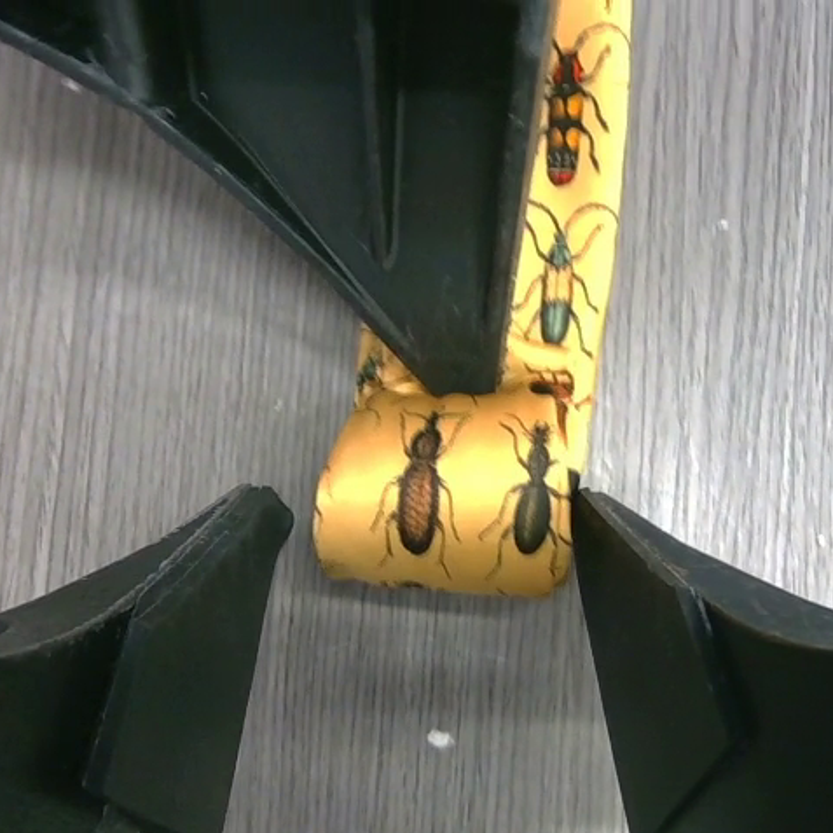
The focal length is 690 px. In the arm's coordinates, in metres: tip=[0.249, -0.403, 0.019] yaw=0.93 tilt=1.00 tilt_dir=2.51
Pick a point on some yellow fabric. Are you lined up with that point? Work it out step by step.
Yellow fabric: at (444, 493)
Where the gripper would land if lowered vertically: (424, 506)
Offset right in the image: about 0.004 m
Offset up in the image: about 0.002 m
Image right, in the arm's axes = (cos(yaw), sin(yaw)) = (cos(0.93), sin(0.93)) = (0.598, 0.802)
Image up, in the arm's axes = (-sin(yaw), cos(yaw)) = (-0.802, 0.598)
Move = offset right * image right + offset up * image up = 0.004 * (0.598, 0.802) + 0.002 * (-0.802, 0.598) = (0.001, 0.004) m
Goal = tip + move = (0.249, -0.403) + (0.001, 0.004) = (0.250, -0.399) m
Length of the move = sqrt(0.001^2 + 0.004^2) = 0.004 m
Lined up (within 0.02 m)? 0.004 < 0.02, so yes
